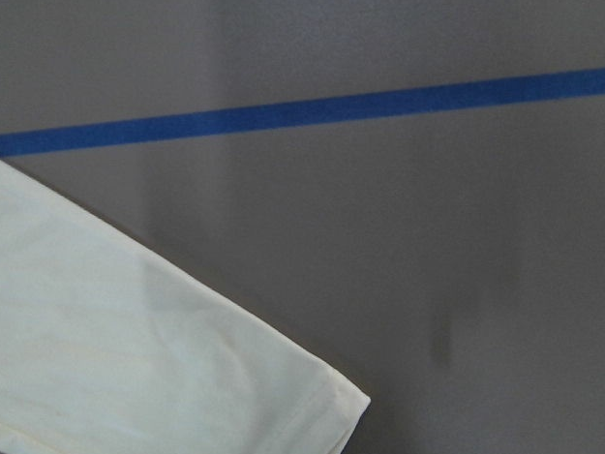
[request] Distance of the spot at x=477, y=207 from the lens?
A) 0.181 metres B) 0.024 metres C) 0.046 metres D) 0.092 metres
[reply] A
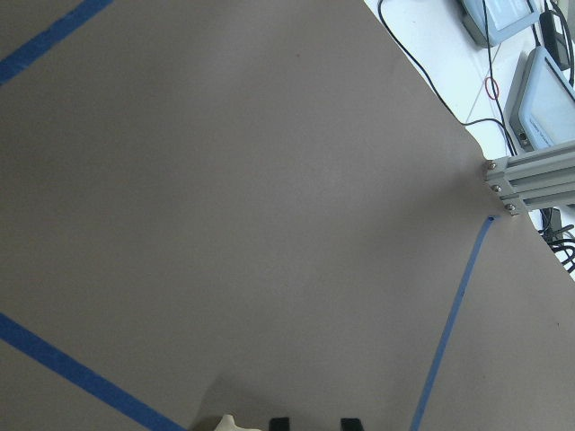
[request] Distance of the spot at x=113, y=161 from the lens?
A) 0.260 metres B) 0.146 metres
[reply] A
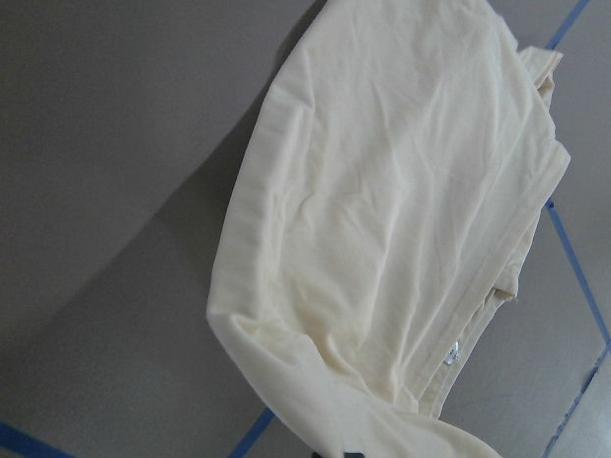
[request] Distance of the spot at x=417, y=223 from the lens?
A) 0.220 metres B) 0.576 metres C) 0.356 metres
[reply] C
